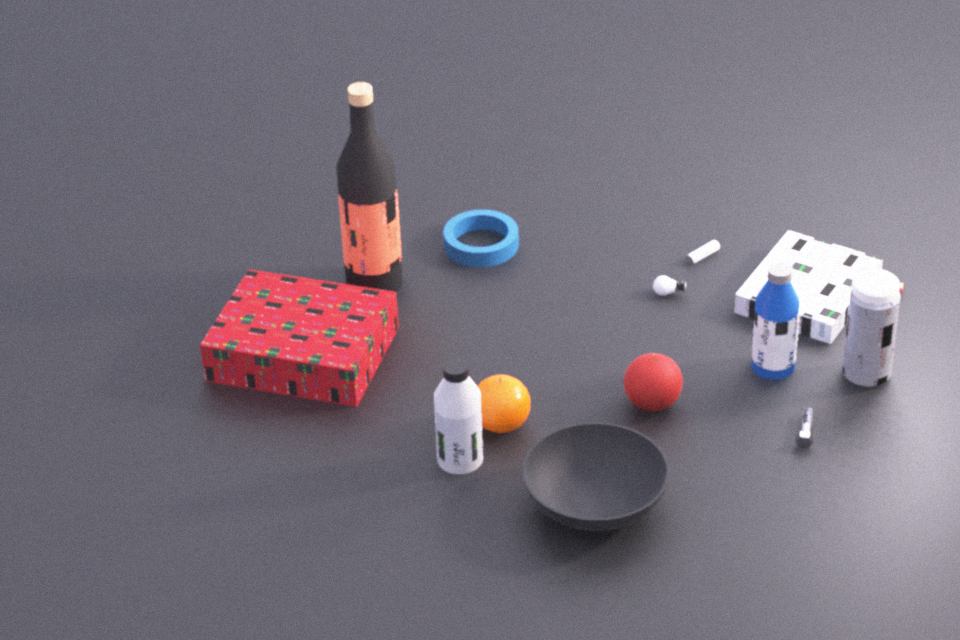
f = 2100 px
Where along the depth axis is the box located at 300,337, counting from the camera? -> ~2.62 m
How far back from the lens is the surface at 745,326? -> ~2.71 m
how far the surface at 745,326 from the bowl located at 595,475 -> ~0.35 m
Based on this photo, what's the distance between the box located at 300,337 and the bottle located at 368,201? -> ~0.20 m
